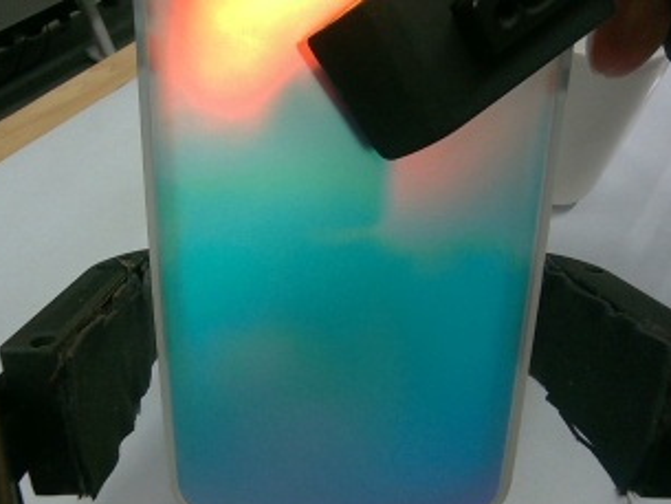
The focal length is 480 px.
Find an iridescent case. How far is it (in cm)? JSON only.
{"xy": [346, 260], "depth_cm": 7.5}
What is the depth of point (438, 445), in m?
0.081
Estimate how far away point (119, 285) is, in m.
0.084
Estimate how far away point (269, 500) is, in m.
0.082
